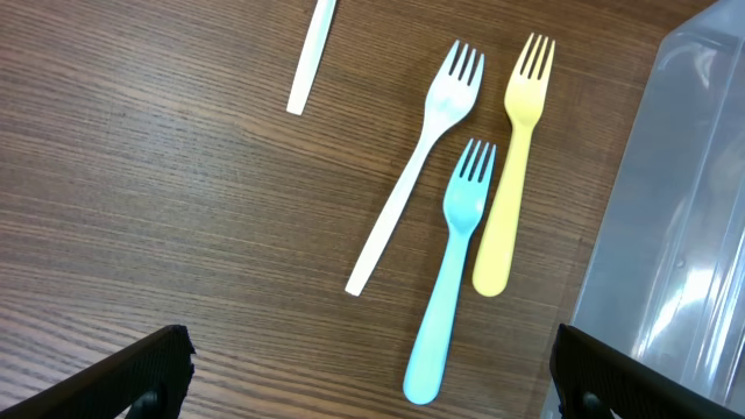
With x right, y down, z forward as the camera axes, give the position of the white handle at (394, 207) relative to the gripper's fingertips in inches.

(0.5, -1.4, 5.1)

